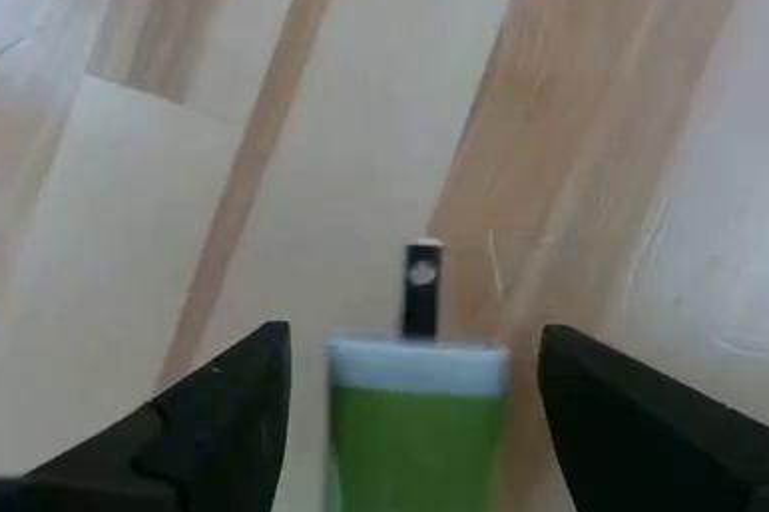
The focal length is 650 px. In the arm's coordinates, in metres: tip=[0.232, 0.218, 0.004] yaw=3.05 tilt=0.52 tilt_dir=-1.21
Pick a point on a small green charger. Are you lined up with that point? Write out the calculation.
Small green charger: pixel (411, 447)
Spot straight below the gripper: (415, 349)
Offset right in the image ~ 0.001 m
Offset up in the image ~ -0.013 m
Image right, in the arm's axes = (cos(yaw), sin(yaw)) = (cos(3.05), sin(3.05)) = (-0.996, 0.091)
Image up, in the arm's axes = (-sin(yaw), cos(yaw)) = (-0.091, -0.996)
Move = offset right * image right + offset up * image up = 0.001 * (-0.996, 0.091) + (-0.013) * (-0.091, -0.996) = (0.000, 0.013) m
Target = tip + move = (0.232, 0.218) + (0.000, 0.013) = (0.232, 0.231) m
Length of the move = sqrt(0.000**2 + 0.013**2) = 0.013 m
Lined up (within 0.02 m)? 0.013 < 0.02, so yes
